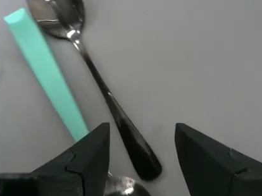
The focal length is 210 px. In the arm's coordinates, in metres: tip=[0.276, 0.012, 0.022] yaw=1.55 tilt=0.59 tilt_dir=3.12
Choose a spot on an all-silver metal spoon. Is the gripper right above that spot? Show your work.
All-silver metal spoon: pixel (125, 126)
Where the gripper would land: (139, 134)
Gap right in the picture ≈ -0.009 m
Gap up in the picture ≈ 0.005 m
Picture right, in the arm's axes = (cos(yaw), sin(yaw)) = (cos(1.55), sin(1.55)) = (0.021, 1.000)
Picture up, in the arm's axes = (-sin(yaw), cos(yaw)) = (-1.000, 0.021)
Move = gap right * picture right + gap up * picture up = -0.009 * (0.021, 1.000) + 0.005 * (-1.000, 0.021) = (-0.005, -0.009) m
Target = tip + move = (0.276, 0.012) + (-0.005, -0.009) = (0.271, 0.003) m
Length of the move = sqrt((-0.005)^2 + (-0.009)^2) = 0.010 m
Lined up (within 0.02 m)? 0.010 < 0.02, so yes
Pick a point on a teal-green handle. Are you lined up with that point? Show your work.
Teal-green handle: pixel (45, 75)
Where the gripper would land: (139, 134)
Gap right in the picture ≈ -0.063 m
Gap up in the picture ≈ 0.039 m
Picture right, in the arm's axes = (cos(yaw), sin(yaw)) = (cos(1.55), sin(1.55)) = (0.021, 1.000)
Picture up, in the arm's axes = (-sin(yaw), cos(yaw)) = (-1.000, 0.021)
Move = gap right * picture right + gap up * picture up = -0.063 * (0.021, 1.000) + 0.039 * (-1.000, 0.021) = (-0.040, -0.062) m
Target = tip + move = (0.276, 0.012) + (-0.040, -0.062) = (0.236, -0.050) m
Length of the move = sqrt((-0.040)^2 + (-0.062)^2) = 0.074 m
Lined up (within 0.02 m)? 0.074 >= 0.02, so no
